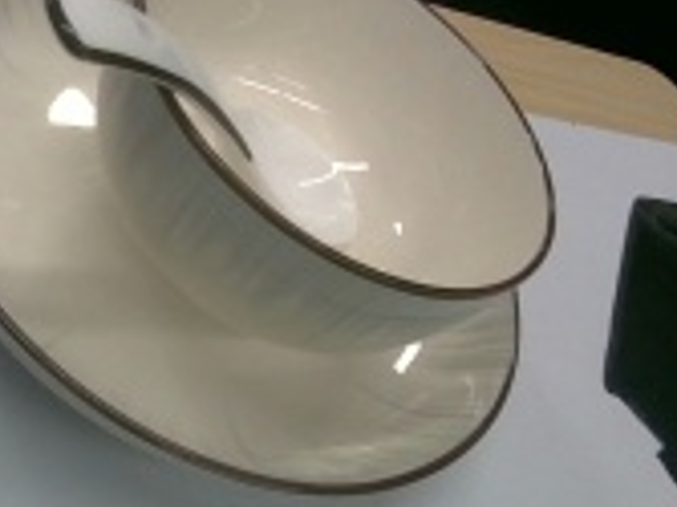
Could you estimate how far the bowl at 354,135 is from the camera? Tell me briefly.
About 251mm.
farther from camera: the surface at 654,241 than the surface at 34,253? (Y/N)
N.
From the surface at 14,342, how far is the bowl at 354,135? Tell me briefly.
Straight line: 119mm.
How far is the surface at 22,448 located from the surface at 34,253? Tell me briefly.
The distance is about 49mm.
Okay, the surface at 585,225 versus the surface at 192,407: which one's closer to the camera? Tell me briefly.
The nearer one is the surface at 192,407.
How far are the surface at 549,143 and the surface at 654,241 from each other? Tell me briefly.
Approximately 335mm.
